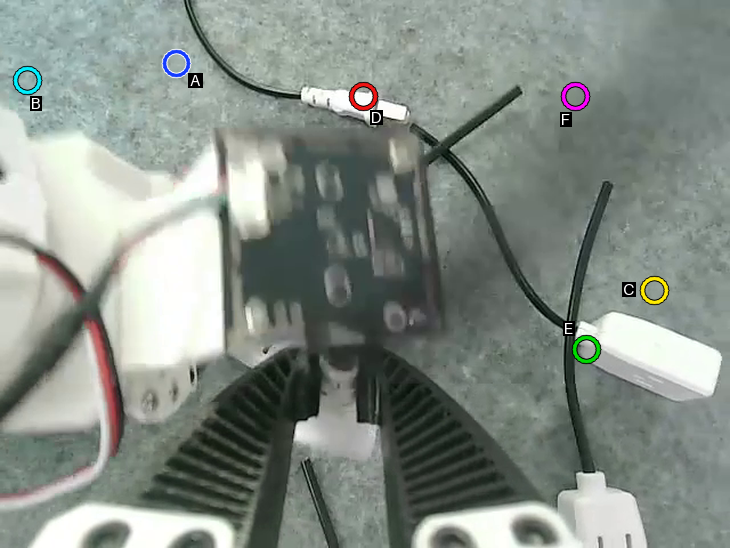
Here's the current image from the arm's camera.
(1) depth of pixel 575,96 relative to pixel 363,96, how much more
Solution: The depth gap between pixel 363,96 and the farther pixel 575,96 is 3.8 cm.
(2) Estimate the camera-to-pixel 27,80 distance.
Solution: In this image, the depth of pixel 27,80 is roughly 25.6 cm.
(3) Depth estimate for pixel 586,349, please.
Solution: From where the picture was taken, pixel 586,349 is about 23.8 cm away.
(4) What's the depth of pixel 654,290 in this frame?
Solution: The distance from the camera to pixel 654,290 is 25.8 cm.
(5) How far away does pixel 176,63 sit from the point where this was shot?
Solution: Seen from the camera, pixel 176,63 lies at a depth of 27.0 cm.
